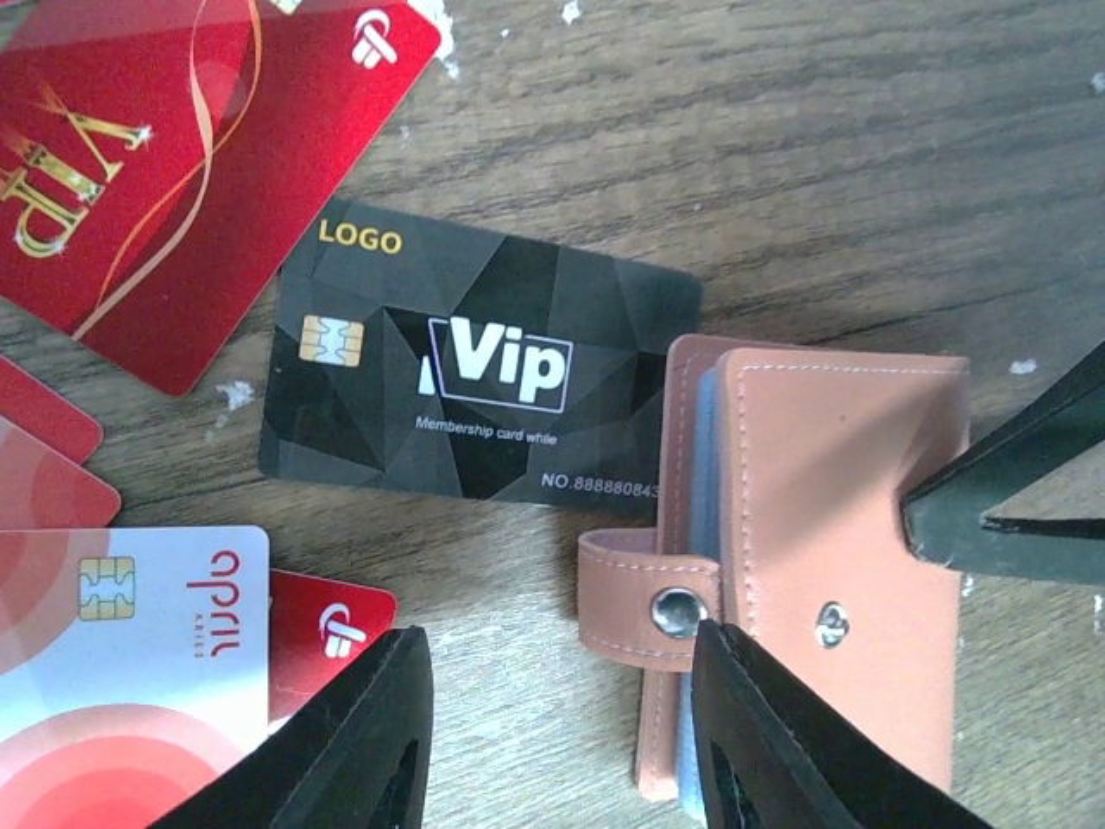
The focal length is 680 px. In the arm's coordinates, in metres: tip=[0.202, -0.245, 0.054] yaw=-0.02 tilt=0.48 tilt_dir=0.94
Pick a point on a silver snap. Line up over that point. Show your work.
Silver snap: pixel (677, 608)
Going straight down, the gripper lands at: (497, 577)
Offset right in the image ≈ 0.028 m
Offset up in the image ≈ -0.001 m
Image right, in the arm's axes = (cos(yaw), sin(yaw)) = (cos(-0.02), sin(-0.02)) = (1.000, -0.020)
Image up, in the arm's axes = (-sin(yaw), cos(yaw)) = (0.020, 1.000)
Move = offset right × image right + offset up × image up = 0.028 × (1.000, -0.020) + (-0.001) × (0.020, 1.000) = (0.028, -0.002) m
New position = tip + move = (0.202, -0.245) + (0.028, -0.002) = (0.230, -0.247) m
Length of the move = √(0.028² + (-0.002)²) = 0.028 m
Lined up before the move (within 0.02 m)? 0.028 ≥ 0.02, so no
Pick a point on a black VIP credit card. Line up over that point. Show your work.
Black VIP credit card: pixel (454, 361)
Going straight down, the gripper lands at: (497, 577)
Offset right in the image ≈ -0.008 m
Offset up in the image ≈ 0.045 m
Image right, in the arm's axes = (cos(yaw), sin(yaw)) = (cos(-0.02), sin(-0.02)) = (1.000, -0.020)
Image up, in the arm's axes = (-sin(yaw), cos(yaw)) = (0.020, 1.000)
Move = offset right × image right + offset up × image up = -0.008 × (1.000, -0.020) + 0.045 × (0.020, 1.000) = (-0.007, 0.045) m
New position = tip + move = (0.202, -0.245) + (-0.007, 0.045) = (0.195, -0.200) m
Length of the move = √((-0.007)² + 0.045²) = 0.046 m
Lined up before the move (within 0.02 m)? 0.046 ≥ 0.02, so no
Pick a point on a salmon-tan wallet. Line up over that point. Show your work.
Salmon-tan wallet: pixel (826, 432)
Going straight down, the gripper lands at: (497, 577)
Offset right in the image ≈ 0.059 m
Offset up in the image ≈ 0.030 m
Image right, in the arm's axes = (cos(yaw), sin(yaw)) = (cos(-0.02), sin(-0.02)) = (1.000, -0.020)
Image up, in the arm's axes = (-sin(yaw), cos(yaw)) = (0.020, 1.000)
Move = offset right × image right + offset up × image up = 0.059 × (1.000, -0.020) + 0.030 × (0.020, 1.000) = (0.060, 0.029) m
New position = tip + move = (0.202, -0.245) + (0.060, 0.029) = (0.262, -0.216) m
Length of the move = √(0.060² + 0.029²) = 0.067 m
Lined up before the move (within 0.02 m)? 0.067 ≥ 0.02, so no
